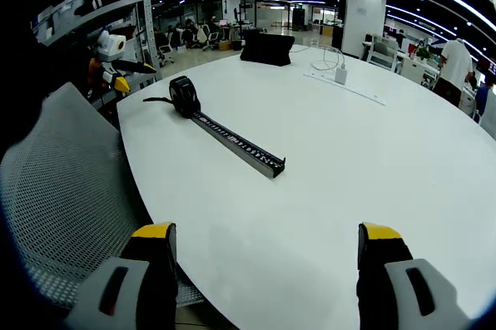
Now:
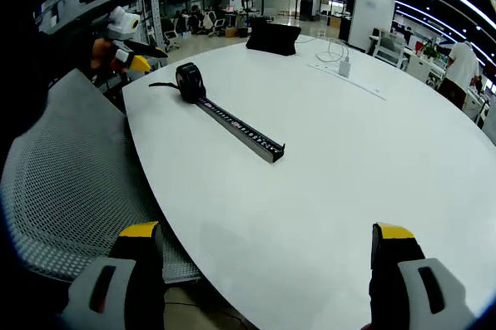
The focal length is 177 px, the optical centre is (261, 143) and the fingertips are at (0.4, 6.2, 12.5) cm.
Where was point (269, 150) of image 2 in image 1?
[268, 164]
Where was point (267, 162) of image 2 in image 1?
[268, 177]
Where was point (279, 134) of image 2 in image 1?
[276, 147]
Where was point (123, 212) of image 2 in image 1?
[118, 233]
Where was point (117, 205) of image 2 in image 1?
[112, 226]
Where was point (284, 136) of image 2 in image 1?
[283, 150]
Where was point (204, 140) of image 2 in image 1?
[200, 157]
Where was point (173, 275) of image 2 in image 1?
[179, 299]
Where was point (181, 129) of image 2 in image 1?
[176, 145]
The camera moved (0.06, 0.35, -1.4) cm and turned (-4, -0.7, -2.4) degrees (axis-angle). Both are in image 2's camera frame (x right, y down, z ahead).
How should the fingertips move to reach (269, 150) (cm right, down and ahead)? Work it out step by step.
Same point in image 1: (268, 164)
Lens distortion: small
Without the rotation = (268, 164) rotated by (4, 0.7, 2.4) degrees = (269, 152)
Disparity in y = 152 - 150 = 2 px, too small to triangulate
Depth by eye ~ 26.0 cm
Right of the camera = (x - centre x) * depth / focal length = (269 - 261) * 26.0 / 177 = 1.2 cm
Down from the camera = (y - centre y) * depth / focal length = (150 - 143) * 26.0 / 177 = 1.0 cm
From the fingertips = (right, down, depth) - fingertips = (1.2, 1.0, 26.0) - (0.4, 6.2, 12.5) = (0.8, -5.2, 13.5) cm
Is that point where the fingertips would close? no
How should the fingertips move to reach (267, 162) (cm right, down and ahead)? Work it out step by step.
Same point in image 1: (268, 177)
Lens distortion: small
Without the rotation = (268, 177) rotated by (4, 0.7, 2.4) degrees = (269, 165)
Disparity in y = 165 - 162 = 3 px, too small to triangulate
Depth by eye ~ 26.4 cm
Right of the camera = (x - centre x) * depth / focal length = (267 - 261) * 26.4 / 177 = 0.9 cm
Down from the camera = (y - centre y) * depth / focal length = (162 - 143) * 26.4 / 177 = 2.8 cm
From the fingertips = (right, down, depth) - fingertips = (0.9, 2.8, 26.4) - (0.4, 6.2, 12.5) = (0.5, -3.4, 13.9) cm
Is that point where the fingertips would close? no
